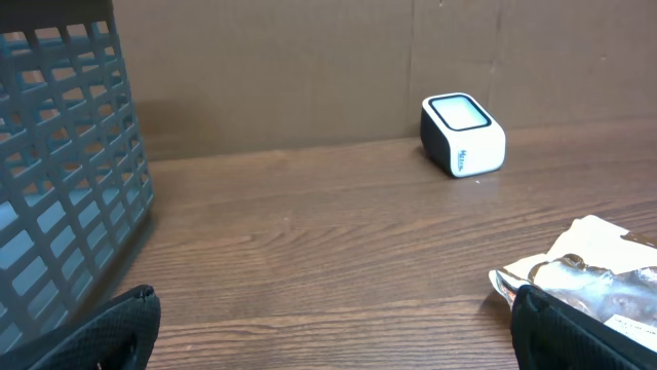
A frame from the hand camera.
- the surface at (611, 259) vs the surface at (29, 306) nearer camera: the surface at (29, 306)
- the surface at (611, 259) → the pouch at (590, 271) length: 2.4 cm
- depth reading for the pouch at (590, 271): 29.5 cm
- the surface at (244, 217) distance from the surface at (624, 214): 46.0 cm
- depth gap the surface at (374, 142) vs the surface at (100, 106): 31.2 cm
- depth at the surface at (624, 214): 38.6 cm
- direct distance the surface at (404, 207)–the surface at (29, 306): 37.0 cm
